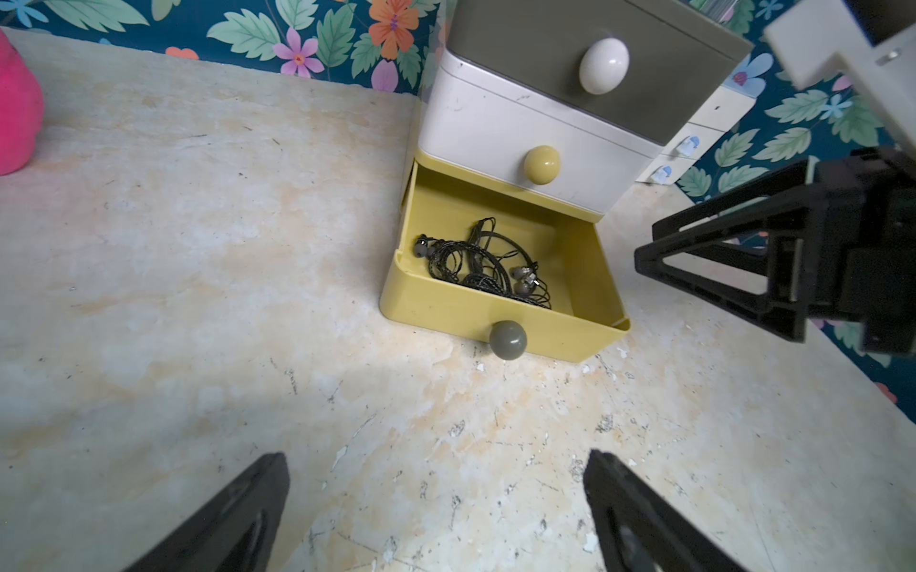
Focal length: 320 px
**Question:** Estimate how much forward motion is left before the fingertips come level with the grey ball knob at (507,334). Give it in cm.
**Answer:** 13.5 cm

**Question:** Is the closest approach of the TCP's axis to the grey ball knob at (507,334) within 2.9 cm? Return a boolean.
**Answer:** false

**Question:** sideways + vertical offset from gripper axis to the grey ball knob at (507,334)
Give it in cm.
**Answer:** right by 4.8 cm, down by 4.8 cm

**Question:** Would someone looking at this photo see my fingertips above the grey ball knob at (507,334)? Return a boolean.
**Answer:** false

